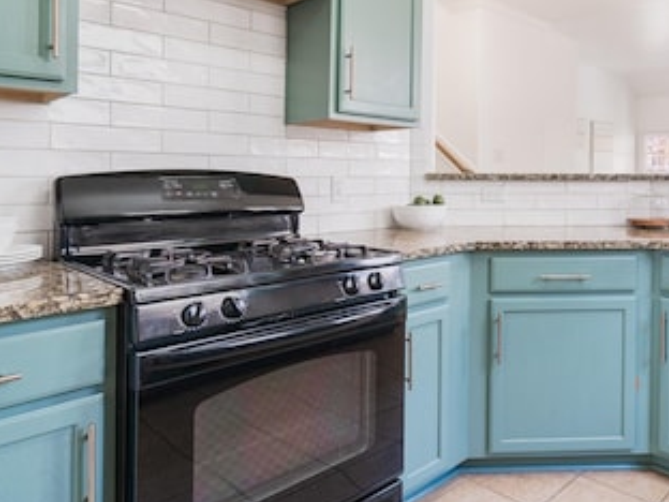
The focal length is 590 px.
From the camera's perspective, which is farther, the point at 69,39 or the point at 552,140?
the point at 552,140

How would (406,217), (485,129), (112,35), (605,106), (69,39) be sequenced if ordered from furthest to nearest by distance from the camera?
(605,106)
(485,129)
(406,217)
(112,35)
(69,39)

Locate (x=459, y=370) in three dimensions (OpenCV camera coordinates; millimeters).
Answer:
(444, 406, 2037)

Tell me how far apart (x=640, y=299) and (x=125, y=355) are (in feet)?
5.21

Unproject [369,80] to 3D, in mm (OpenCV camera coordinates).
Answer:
(136, -624, 2105)

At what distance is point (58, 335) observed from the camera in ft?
4.18

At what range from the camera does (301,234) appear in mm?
2283

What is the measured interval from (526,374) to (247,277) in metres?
1.13

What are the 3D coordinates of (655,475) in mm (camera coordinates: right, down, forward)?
(1168, 818, 2046)

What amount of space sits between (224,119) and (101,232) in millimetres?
567

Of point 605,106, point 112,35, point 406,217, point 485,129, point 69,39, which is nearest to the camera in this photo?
point 69,39

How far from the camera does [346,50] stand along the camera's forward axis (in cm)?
204

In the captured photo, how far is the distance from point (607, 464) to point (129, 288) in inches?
69.6

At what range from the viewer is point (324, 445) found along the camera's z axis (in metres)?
1.64

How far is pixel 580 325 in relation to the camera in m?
1.97

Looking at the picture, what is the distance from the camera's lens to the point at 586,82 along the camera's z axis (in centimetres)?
729

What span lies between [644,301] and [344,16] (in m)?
1.46

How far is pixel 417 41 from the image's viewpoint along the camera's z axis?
2.22 m

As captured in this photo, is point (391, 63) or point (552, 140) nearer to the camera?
point (391, 63)

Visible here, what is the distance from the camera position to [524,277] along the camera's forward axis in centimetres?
198

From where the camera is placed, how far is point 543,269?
196 cm

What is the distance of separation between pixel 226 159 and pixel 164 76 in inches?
13.1

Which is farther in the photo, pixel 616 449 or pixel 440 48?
pixel 440 48
